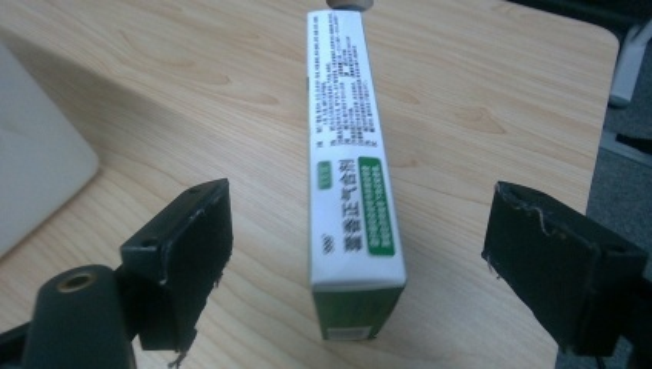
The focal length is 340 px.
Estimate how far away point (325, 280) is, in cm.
9.4
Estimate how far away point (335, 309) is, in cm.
11.1
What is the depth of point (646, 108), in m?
1.074
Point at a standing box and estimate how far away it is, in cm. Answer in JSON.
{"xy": [349, 146], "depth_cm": 11.9}
